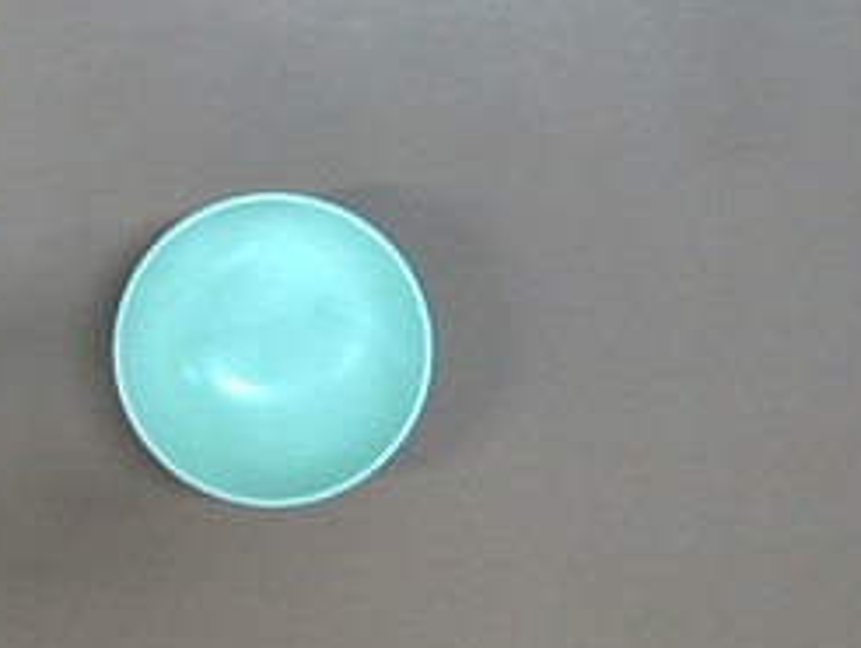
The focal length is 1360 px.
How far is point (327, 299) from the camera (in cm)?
61.4
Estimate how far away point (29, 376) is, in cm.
63.4
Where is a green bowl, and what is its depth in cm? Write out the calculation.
Pixel: (274, 338)
Endpoints: (113, 350), (432, 350)
Apparent size = 432 − 113 = 319 px
Real size ≈ 14.0 cm
Distance = focal length × real size ÷ apparent size = 1360 × 14.0 ÷ 319 = 59.7 cm
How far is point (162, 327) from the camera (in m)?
0.604
